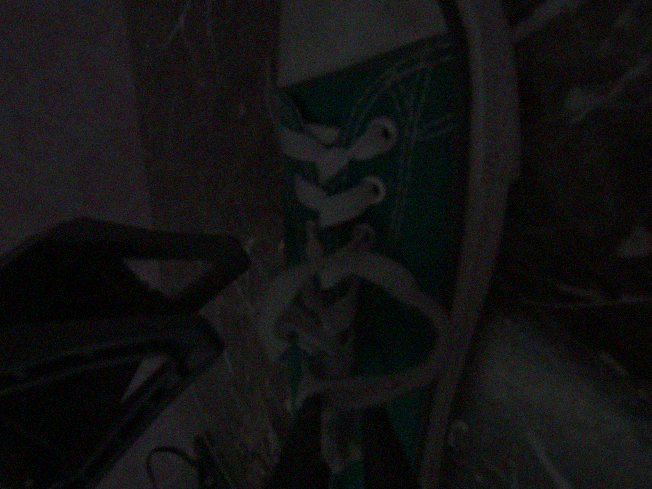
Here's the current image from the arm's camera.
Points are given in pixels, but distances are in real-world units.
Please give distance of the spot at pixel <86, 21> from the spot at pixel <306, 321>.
653 millimetres
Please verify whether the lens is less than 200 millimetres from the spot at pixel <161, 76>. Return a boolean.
false
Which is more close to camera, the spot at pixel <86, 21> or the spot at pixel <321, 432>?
the spot at pixel <321, 432>
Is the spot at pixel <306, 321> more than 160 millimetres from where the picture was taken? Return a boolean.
false
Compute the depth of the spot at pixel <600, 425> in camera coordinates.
90 millimetres
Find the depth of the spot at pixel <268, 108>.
201 millimetres
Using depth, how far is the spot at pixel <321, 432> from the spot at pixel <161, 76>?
418 millimetres
